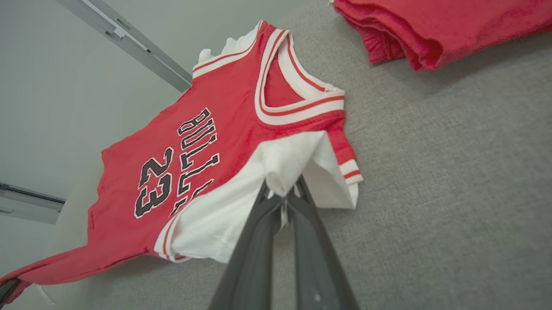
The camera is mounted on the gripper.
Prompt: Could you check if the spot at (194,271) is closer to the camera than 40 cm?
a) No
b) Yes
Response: b

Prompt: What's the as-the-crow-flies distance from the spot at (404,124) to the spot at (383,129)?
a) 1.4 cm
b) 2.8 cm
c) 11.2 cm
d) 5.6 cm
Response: a

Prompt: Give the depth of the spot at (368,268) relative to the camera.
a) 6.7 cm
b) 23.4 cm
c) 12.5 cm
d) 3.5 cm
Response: c

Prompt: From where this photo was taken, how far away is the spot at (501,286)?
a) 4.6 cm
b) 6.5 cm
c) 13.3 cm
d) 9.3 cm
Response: d

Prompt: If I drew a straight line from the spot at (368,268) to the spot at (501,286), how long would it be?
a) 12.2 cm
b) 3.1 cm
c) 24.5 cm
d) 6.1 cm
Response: d

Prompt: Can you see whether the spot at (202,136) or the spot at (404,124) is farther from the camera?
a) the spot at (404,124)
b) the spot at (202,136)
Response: b

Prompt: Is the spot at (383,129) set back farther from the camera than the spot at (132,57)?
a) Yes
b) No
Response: b

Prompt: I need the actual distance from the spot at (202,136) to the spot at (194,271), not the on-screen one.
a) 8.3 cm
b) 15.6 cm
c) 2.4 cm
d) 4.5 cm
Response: b

